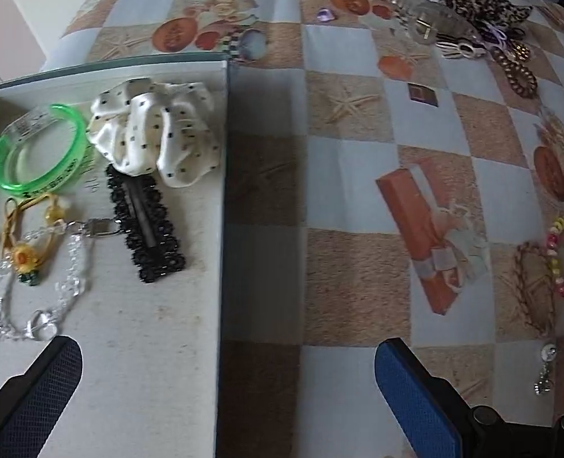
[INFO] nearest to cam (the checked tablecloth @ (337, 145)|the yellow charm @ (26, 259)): the yellow charm
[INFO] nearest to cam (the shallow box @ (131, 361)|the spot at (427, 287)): the shallow box @ (131, 361)
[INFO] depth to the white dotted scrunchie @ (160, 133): 15.9 centimetres
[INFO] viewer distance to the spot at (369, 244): 20.4 centimetres
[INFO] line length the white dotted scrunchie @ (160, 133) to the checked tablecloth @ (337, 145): 11.8 centimetres
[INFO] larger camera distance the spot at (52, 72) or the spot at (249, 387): the spot at (52, 72)
